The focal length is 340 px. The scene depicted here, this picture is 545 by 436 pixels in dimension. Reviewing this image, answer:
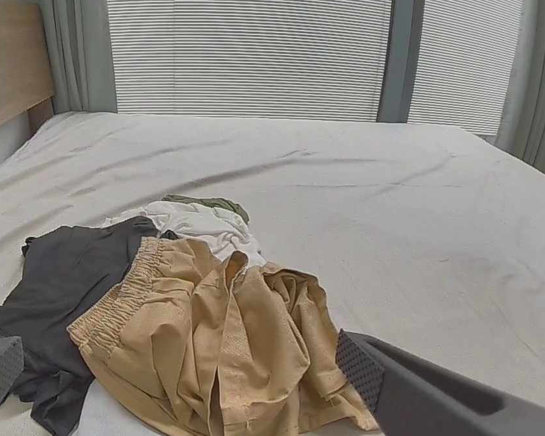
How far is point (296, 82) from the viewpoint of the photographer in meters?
1.519

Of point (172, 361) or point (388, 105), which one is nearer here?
point (172, 361)

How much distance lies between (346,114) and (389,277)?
49.49 inches

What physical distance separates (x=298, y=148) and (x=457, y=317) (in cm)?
71.0

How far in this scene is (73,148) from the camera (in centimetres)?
85.5

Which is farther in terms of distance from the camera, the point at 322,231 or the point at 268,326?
the point at 322,231

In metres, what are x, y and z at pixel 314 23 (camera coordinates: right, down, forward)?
(0.231, -0.872, 1.414)

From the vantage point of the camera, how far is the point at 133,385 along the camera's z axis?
294 millimetres

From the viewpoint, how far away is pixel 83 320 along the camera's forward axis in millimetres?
316

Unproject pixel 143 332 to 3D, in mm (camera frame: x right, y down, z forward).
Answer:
(-115, 111, 294)

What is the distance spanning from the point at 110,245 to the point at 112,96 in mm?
1018

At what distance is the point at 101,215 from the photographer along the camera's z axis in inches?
23.34

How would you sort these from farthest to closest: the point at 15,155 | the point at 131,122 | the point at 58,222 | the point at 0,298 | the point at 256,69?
the point at 256,69
the point at 131,122
the point at 15,155
the point at 58,222
the point at 0,298

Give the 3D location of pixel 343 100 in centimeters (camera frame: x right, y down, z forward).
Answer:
(36.8, -56.3, 163.2)

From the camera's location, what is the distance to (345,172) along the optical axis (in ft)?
3.097

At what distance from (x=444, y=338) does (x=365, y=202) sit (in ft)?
1.285

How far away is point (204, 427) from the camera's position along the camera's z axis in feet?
0.962

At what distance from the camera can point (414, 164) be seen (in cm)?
108.2

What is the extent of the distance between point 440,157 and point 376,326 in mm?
904

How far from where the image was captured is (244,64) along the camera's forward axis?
4.636 ft

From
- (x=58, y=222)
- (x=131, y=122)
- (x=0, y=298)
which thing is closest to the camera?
(x=0, y=298)

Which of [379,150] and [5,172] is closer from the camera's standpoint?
[5,172]

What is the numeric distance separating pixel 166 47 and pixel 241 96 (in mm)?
407
